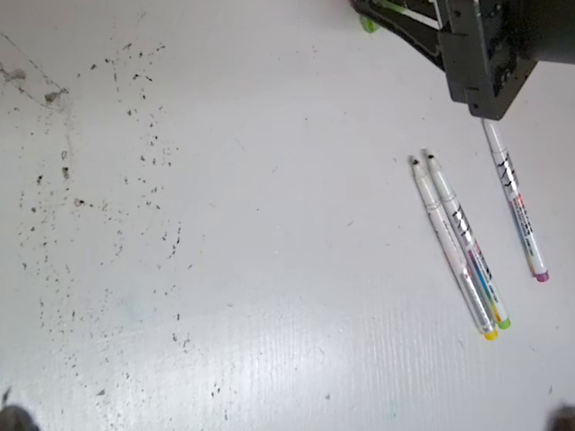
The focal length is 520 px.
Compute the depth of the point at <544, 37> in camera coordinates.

20.9 cm

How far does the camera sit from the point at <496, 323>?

35.5 cm

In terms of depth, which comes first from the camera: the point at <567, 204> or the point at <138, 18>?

The point at <138, 18>

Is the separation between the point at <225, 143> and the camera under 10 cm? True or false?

False

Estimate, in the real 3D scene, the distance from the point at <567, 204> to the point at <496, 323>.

11.2 cm

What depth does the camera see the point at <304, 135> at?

27.9 cm

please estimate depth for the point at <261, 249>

27.2 cm

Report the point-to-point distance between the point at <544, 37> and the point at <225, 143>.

15.2 cm

